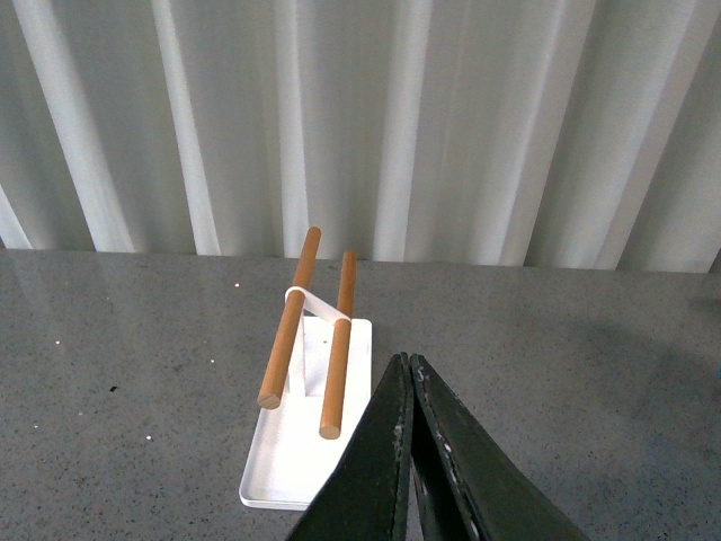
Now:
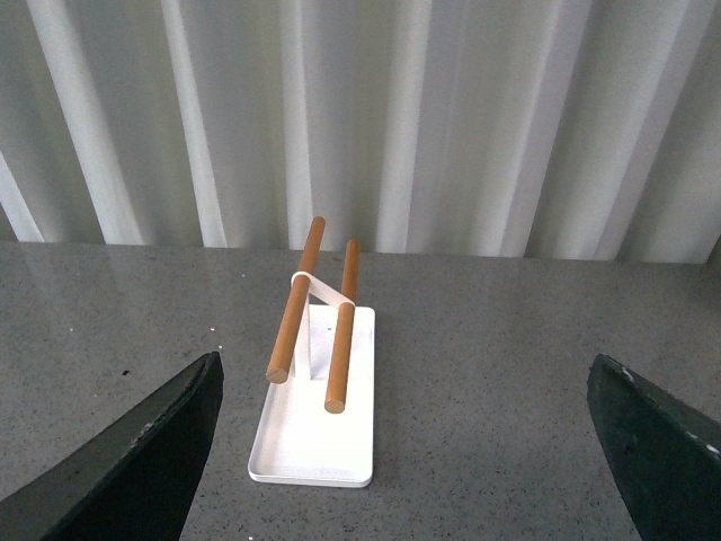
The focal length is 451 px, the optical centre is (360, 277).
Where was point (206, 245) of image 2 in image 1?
[199, 252]
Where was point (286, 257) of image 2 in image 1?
[281, 266]
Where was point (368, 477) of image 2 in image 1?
hidden
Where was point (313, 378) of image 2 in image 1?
[308, 394]
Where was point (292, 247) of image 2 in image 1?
[287, 255]
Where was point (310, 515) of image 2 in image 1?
out of view
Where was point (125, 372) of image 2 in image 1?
[113, 388]
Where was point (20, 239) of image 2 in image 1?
[8, 246]
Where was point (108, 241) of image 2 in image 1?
[99, 249]
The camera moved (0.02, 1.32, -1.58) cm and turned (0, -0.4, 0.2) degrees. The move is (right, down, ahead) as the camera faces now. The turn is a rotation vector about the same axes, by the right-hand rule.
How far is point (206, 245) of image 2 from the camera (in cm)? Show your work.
Same point in image 1: (199, 252)
Lens distortion: small
Corrected for the turn = (199, 252) rotated by (0, 0.4, -0.2) degrees = (202, 253)
Shift in y = 253 − 245 = 8 px, too small to triangulate
Depth ≈ 72.9 cm
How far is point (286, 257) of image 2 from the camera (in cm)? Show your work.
Same point in image 1: (281, 266)
Lens distortion: small
Corrected for the turn = (281, 266) rotated by (0, 0.4, -0.2) degrees = (284, 266)
Shift in y = 266 − 257 = 9 px, too small to triangulate
Depth ≈ 70.9 cm
